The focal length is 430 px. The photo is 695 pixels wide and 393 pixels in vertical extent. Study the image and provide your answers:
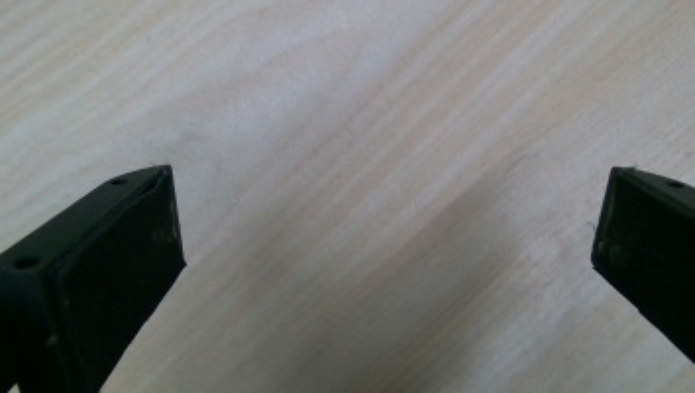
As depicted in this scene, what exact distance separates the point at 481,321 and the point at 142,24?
5.28 inches

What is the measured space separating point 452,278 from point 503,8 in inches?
3.30

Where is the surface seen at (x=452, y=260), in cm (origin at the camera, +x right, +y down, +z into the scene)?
(3.1, 1.8, 12.4)

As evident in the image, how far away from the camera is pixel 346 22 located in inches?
5.06

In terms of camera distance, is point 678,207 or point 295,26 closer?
point 678,207

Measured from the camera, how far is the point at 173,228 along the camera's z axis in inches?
3.38

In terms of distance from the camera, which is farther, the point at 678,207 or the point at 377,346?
the point at 377,346

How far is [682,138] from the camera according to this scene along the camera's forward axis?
0.125m

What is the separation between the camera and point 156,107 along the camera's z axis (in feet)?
0.418

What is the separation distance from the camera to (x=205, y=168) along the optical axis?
0.413 feet

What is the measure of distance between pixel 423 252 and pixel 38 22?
0.135 metres

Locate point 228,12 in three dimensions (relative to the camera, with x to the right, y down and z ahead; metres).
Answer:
(-0.036, -0.056, 0.129)

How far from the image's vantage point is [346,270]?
0.124 meters

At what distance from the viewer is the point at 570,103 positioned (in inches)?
4.97

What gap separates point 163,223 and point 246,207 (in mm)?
44

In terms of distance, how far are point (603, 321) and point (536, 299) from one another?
2.0 centimetres

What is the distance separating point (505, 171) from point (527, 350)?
0.052m

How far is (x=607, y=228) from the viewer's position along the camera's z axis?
87 mm

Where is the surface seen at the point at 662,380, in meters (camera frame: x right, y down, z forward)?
(0.090, 0.052, 0.121)

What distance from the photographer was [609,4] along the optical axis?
128mm

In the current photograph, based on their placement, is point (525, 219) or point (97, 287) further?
point (525, 219)
